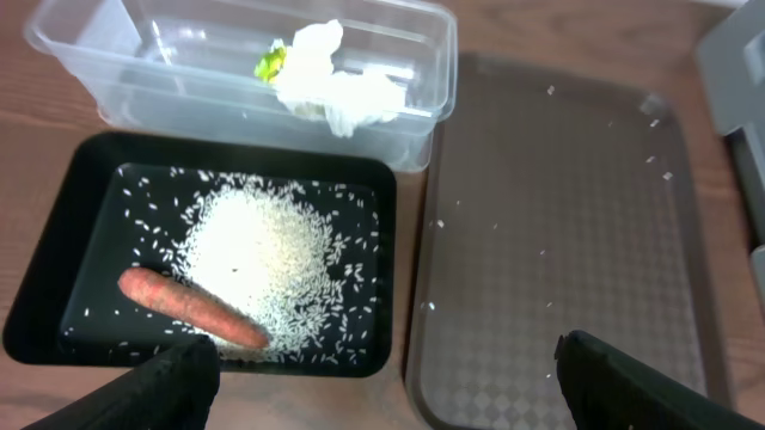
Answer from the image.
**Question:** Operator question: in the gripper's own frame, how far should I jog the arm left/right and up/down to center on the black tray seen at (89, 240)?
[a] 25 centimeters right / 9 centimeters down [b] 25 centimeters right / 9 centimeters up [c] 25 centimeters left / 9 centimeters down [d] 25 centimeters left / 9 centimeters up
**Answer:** c

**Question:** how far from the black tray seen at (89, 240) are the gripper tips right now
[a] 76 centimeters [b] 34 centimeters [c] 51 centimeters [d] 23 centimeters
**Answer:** b

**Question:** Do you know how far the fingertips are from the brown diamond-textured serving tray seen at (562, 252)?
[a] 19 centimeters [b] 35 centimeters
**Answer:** b

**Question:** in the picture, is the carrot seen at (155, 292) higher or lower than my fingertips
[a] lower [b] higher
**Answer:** b

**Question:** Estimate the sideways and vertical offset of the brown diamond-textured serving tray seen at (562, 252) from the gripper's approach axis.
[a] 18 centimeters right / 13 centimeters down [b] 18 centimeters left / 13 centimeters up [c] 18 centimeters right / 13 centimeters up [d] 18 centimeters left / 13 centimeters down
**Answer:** a

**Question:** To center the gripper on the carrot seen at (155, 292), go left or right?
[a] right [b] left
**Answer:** b

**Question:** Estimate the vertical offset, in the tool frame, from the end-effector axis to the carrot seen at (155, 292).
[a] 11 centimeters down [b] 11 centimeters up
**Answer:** a

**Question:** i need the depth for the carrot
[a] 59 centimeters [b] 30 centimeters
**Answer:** b

